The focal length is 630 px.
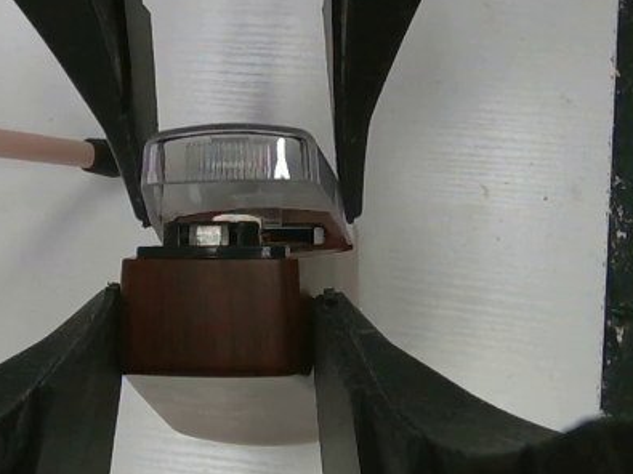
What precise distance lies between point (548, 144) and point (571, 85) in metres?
0.04

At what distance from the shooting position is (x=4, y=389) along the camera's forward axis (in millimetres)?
83

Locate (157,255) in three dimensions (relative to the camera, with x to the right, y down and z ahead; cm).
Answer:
(-3.3, 0.4, 12.9)

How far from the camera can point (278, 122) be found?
0.34 metres

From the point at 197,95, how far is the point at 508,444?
0.30 metres

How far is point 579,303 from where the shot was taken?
326 millimetres

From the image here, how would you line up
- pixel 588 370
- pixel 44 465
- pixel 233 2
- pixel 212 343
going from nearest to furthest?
pixel 44 465
pixel 212 343
pixel 588 370
pixel 233 2

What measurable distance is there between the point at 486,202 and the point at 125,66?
0.745 ft

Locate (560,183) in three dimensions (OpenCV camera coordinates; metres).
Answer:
(0.124, -0.028, 0.335)

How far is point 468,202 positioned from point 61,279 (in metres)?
0.22

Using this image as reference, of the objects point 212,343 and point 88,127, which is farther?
point 88,127

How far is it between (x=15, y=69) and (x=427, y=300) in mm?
261

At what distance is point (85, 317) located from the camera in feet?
0.40

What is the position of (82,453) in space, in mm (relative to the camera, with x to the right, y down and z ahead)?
(-37, 35, 97)

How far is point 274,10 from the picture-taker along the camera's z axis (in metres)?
0.35

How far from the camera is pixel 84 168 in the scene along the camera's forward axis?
1.022 feet

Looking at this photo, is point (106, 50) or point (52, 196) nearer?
point (106, 50)

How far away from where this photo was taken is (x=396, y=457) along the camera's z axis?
69 millimetres

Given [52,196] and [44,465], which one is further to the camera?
[52,196]

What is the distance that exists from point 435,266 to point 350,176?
6.41 inches

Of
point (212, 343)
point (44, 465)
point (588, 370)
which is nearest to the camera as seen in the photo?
point (44, 465)

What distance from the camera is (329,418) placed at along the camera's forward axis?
0.390 ft

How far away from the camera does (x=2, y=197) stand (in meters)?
0.33
